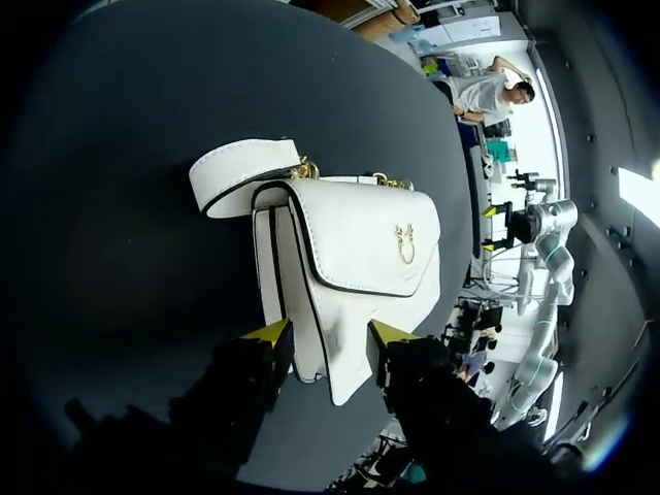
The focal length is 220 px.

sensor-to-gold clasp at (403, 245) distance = 5.8 inches
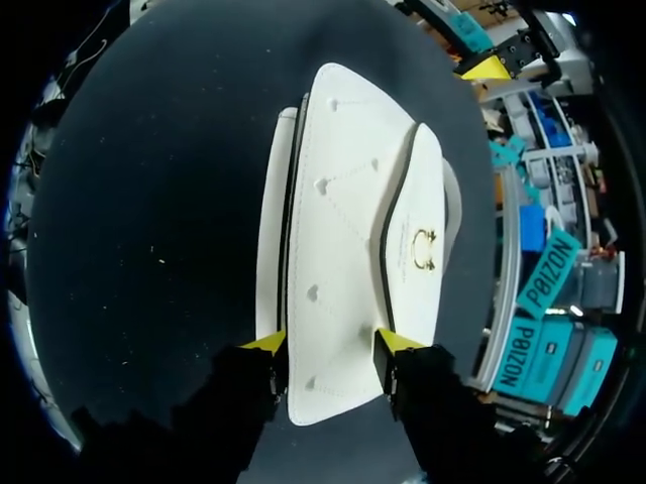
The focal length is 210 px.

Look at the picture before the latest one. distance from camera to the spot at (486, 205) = 58.1 inches
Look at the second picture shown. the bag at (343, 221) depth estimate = 4.0 inches
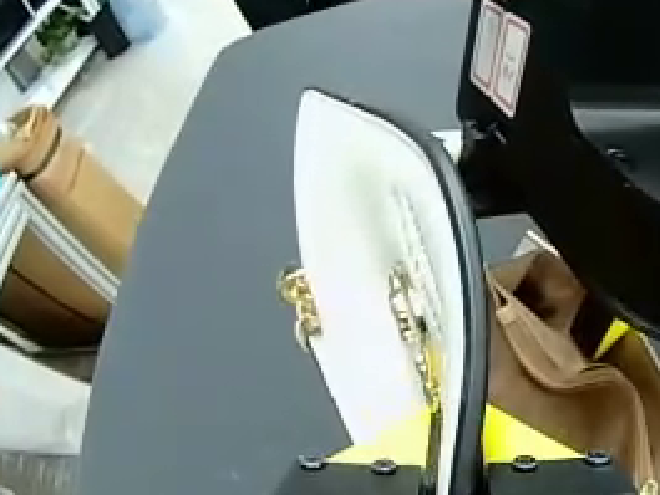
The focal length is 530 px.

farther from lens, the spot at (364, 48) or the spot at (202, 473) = The spot at (364, 48)
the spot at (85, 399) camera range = 49.5 inches
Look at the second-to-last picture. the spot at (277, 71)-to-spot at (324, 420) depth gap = 1.2 inches
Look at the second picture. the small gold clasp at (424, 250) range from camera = 5.4 inches
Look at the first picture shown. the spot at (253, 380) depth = 2.4 inches
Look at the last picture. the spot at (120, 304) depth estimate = 19.4 inches
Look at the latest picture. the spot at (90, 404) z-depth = 17.1 inches
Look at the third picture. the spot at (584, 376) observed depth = 8.8 inches
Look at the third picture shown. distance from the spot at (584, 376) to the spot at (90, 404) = 16.1 inches
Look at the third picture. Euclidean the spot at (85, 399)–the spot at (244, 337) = 42.9 inches
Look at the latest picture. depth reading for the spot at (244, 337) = 16.0 inches
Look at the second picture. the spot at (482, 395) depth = 23.6 inches
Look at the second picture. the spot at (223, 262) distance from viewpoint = 4.7 inches
